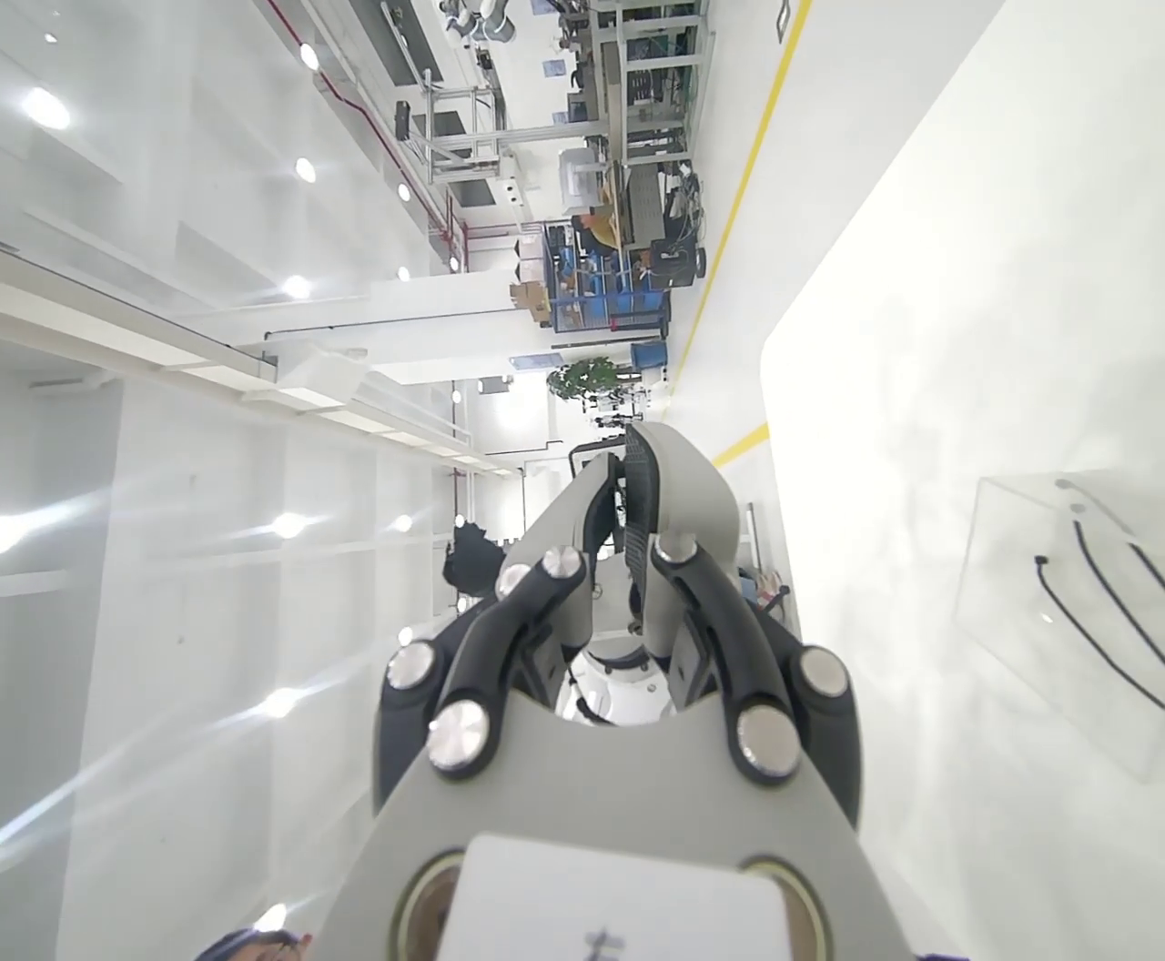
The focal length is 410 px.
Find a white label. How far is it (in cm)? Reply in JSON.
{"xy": [528, 899], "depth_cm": 4.6}
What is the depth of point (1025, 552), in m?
0.23
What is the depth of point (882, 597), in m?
0.36
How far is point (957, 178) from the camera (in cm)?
26.4
